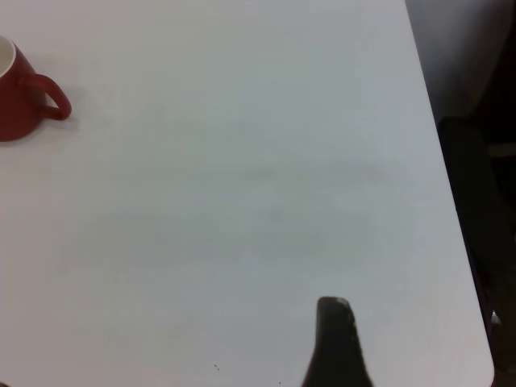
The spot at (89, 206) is 0.0 cm above the table.
